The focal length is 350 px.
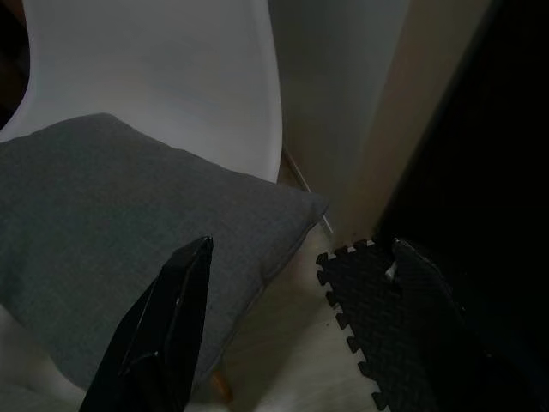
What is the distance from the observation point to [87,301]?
0.943 ft

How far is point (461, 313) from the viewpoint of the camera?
0.07m

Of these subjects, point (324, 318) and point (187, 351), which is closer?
point (187, 351)

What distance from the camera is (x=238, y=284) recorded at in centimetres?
30.6

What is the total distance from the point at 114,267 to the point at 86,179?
118 mm

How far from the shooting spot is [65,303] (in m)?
0.29

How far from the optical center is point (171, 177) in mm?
366

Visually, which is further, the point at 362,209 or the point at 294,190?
the point at 362,209

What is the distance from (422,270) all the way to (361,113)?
492mm

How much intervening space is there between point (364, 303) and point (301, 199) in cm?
52.0

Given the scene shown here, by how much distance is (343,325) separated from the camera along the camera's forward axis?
0.78 m

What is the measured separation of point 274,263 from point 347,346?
1.722 feet

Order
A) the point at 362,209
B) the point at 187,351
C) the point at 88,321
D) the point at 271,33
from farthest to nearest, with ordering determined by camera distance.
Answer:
the point at 362,209
the point at 271,33
the point at 88,321
the point at 187,351

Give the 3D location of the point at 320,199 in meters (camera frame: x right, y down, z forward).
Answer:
(0.050, -0.002, 0.377)

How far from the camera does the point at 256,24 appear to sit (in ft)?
1.36

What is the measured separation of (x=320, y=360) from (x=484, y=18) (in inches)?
26.46

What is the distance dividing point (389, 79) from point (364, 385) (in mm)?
597

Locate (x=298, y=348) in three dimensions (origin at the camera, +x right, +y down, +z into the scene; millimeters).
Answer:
(55, 323, 766)

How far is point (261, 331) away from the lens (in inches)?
31.04

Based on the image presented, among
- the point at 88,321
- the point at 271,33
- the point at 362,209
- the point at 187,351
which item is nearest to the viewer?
the point at 187,351

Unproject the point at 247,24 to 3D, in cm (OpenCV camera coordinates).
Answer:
(-3.2, -21.3, 42.1)

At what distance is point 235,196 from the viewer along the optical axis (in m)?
0.35

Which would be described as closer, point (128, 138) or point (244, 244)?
point (244, 244)
